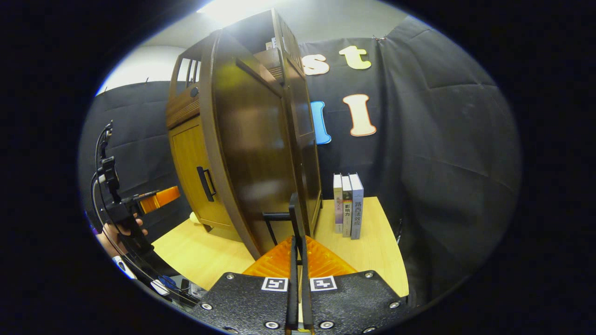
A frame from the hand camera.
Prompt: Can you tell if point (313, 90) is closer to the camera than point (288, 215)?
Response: no

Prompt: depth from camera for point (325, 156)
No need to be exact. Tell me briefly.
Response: 0.91 m, roughly.

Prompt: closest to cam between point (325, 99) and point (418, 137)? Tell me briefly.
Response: Point (418, 137).

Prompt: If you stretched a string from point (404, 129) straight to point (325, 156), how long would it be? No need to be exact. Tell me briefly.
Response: roughly 0.54 m

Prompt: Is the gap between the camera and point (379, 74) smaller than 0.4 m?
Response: no

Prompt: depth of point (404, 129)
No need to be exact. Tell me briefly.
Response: 0.68 m from the camera.

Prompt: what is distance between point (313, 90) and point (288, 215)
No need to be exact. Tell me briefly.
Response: Close to 0.93 m.

